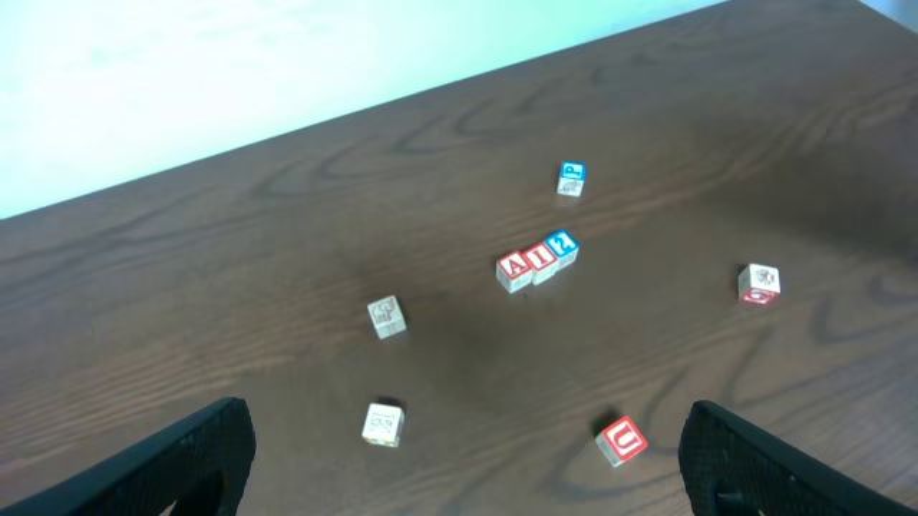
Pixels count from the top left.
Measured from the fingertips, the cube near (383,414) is thirty-six centimetres away.
